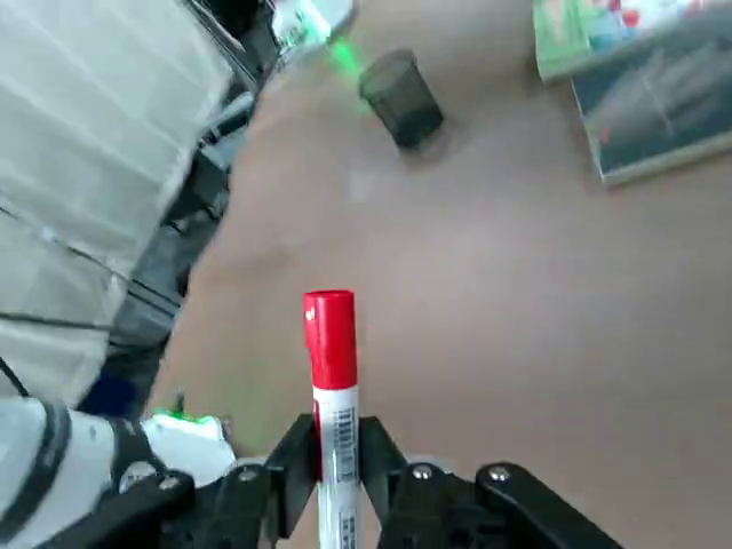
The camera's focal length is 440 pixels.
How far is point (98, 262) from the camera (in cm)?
128.0
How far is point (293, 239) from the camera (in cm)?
69.1
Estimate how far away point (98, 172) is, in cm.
133.6
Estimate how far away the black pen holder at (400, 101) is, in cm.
59.2
